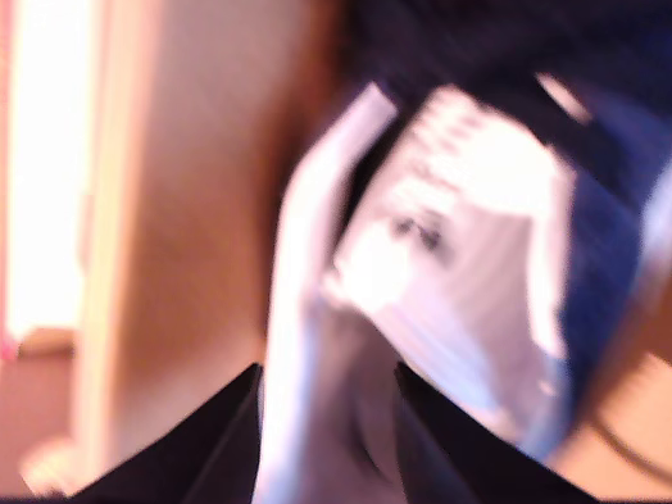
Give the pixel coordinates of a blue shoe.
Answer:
(464, 244)

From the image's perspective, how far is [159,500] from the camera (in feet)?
0.248

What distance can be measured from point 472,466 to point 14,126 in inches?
11.40

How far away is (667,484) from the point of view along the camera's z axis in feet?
0.572

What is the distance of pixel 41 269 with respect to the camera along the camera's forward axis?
0.314 meters

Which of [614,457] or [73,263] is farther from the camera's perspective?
[73,263]

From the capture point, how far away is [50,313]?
32.2 cm

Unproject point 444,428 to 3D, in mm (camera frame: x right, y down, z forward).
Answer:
(18, 30, 100)

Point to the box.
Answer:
[184, 205]

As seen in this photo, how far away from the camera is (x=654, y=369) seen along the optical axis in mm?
173

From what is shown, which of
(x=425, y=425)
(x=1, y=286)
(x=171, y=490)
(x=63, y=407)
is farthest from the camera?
(x=1, y=286)

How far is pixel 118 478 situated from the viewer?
82 mm

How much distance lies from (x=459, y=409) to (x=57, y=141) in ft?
0.886

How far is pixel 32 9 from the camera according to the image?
0.280 metres

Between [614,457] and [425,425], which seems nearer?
[425,425]

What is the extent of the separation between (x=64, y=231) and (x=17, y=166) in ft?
0.134

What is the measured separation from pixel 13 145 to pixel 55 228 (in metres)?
0.047

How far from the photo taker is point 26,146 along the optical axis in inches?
11.63

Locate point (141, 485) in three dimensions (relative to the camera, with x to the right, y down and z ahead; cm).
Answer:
(-2.7, 3.3, 8.1)
